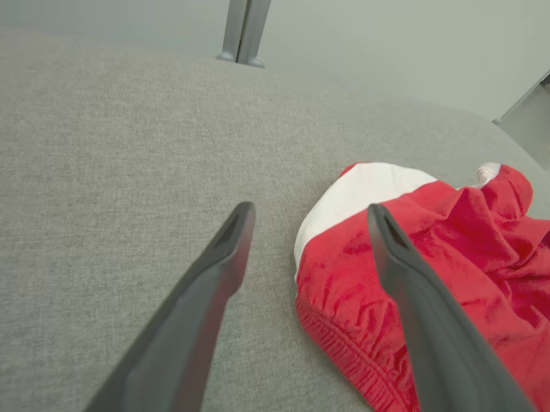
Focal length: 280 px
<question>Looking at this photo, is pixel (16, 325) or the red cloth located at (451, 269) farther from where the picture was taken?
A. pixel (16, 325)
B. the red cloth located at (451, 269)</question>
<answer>B</answer>
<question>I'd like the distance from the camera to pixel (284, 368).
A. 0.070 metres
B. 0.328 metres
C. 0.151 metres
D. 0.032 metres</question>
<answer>C</answer>
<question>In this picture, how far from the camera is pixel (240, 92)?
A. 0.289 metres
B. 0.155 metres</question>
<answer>A</answer>
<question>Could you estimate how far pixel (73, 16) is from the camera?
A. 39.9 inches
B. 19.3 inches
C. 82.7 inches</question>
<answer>B</answer>
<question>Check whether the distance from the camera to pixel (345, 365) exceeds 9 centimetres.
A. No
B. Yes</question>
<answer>B</answer>
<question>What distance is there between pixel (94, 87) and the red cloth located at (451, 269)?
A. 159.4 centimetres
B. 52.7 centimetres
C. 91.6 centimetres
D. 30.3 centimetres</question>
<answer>D</answer>
